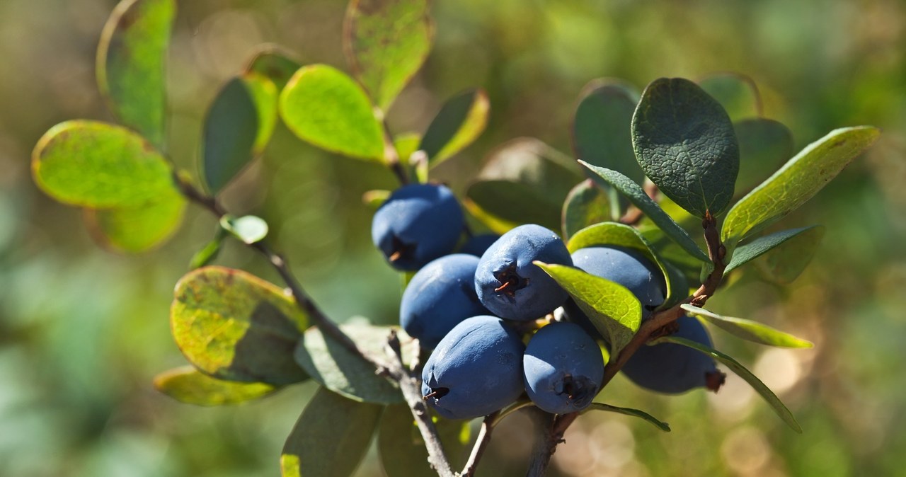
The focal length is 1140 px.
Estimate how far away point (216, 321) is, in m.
0.140
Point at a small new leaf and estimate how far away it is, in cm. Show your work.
Location: (686, 145)
Opposite edges: (656, 80), (718, 214)
Span in the image = sqrt((718 - 656)**2 + (214 - 80)**2) = 148 px
Physical span ~ 1.5 cm
Depth = focal length * physical span / span in the image = 1140 * 1.5 / 148 = 11.6 cm
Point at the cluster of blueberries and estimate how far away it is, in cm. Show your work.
Location: (507, 298)
Opposite edges: (371, 236), (711, 385)
Span in the image = sqrt((711 - 371)**2 + (385 - 236)**2) = 371 px
Physical span ~ 3.9 cm
Depth = focal length * physical span / span in the image = 1140 * 3.9 / 371 = 12.0 cm
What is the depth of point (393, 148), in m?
0.159
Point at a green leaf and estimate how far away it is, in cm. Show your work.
Location: (796, 182)
Opposite edges: (720, 238), (876, 127)
Span in the image = sqrt((876 - 720)**2 + (238 - 127)**2) = 191 px
Physical span ~ 1.8 cm
Depth = focal length * physical span / span in the image = 1140 * 1.8 / 191 = 10.7 cm
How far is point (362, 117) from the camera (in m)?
0.157
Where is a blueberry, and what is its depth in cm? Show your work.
Location: (675, 363)
Opposite edges: (623, 372), (710, 357)
Span in the image = sqrt((710 - 623)**2 + (372 - 357)**2) = 88 px
Physical span ~ 1.0 cm
Depth = focal length * physical span / span in the image = 1140 * 1.0 / 88 = 13.0 cm
